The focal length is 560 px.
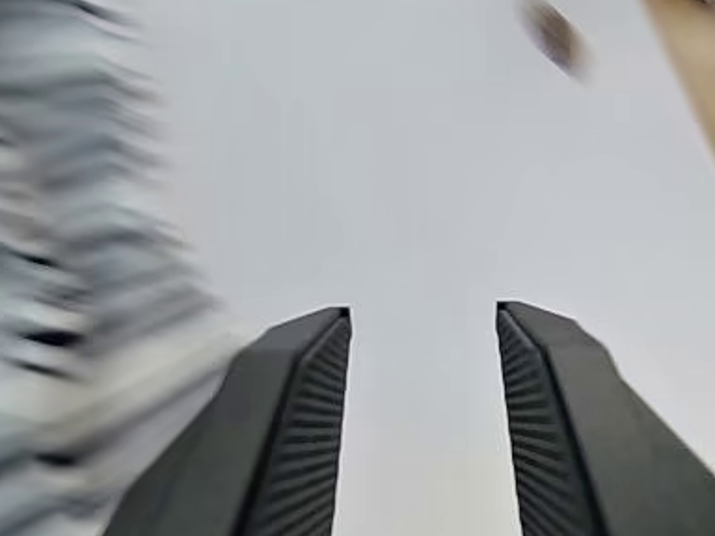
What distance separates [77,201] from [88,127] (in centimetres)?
2.1

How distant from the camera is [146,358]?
5.43 inches

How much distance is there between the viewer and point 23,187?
0.462ft

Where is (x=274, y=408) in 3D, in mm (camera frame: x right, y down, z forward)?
(-10, 17, 71)

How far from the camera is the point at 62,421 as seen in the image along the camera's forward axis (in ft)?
0.416

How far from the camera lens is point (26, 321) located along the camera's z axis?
130 millimetres

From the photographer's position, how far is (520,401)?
8.1cm

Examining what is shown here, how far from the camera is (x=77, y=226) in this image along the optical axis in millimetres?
143

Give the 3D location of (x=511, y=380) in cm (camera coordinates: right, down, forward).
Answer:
(2.4, 1.8, 8.6)

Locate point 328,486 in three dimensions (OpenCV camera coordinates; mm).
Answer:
(-4, 31, 83)

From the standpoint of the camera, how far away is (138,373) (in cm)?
13.6

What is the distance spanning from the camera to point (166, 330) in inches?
5.58

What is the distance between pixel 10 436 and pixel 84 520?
0.022m

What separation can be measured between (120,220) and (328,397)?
0.284ft

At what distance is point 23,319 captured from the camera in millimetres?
130
